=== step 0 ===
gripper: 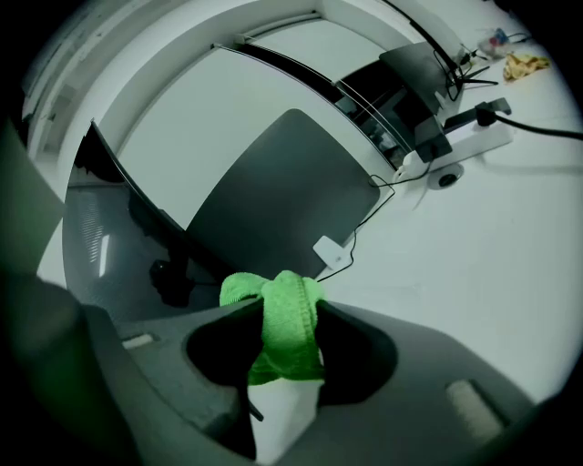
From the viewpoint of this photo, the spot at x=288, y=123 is 20.9 centimetres away.
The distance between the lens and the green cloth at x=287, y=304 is 8.5 centimetres.
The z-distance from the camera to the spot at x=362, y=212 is 24.8 centimetres.
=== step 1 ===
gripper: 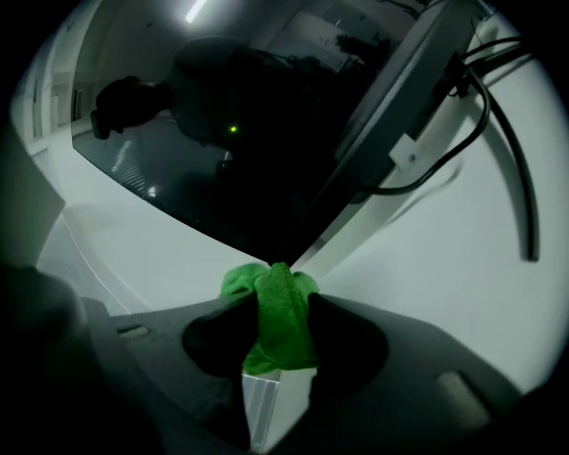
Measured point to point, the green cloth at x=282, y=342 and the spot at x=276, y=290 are 3.5 centimetres apart.
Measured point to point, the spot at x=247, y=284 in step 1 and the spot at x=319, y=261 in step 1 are 21.9 centimetres apart.
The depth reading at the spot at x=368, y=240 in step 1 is 18.7 centimetres.
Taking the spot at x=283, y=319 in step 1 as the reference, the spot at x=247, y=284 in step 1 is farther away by 2.9 centimetres.
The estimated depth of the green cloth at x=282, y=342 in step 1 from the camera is 6.9 centimetres.
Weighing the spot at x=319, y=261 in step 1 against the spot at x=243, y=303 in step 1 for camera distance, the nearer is the spot at x=243, y=303 in step 1.
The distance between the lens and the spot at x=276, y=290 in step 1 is 9.0 centimetres.
